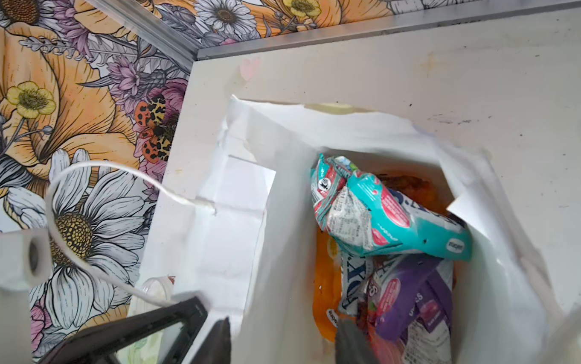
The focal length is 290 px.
Q: Work out how far the teal packet at pixel (381, 219) is from the camera's viewpoint. (in cm)
A: 21 centimeters
Q: I'm trying to figure out if the point at (504, 126) or the point at (222, 349) is closer to the camera. Which?
A: The point at (222, 349)
Q: the depth at the point at (90, 13) (cm)?
A: 53 centimeters
Q: The teal packet at pixel (381, 219) is how far from the point at (90, 13) (cm)?
A: 65 centimeters
Q: Find the depth of the point at (530, 206). (in cm)
A: 31 centimeters
Q: Estimate the camera's range to the point at (346, 24). (in cm)
A: 48 centimeters
Q: Depth estimate for the point at (103, 318), please. (in cm)
A: 64 centimeters
Q: i need the depth for the point at (563, 0)
(in cm)
A: 33 centimeters
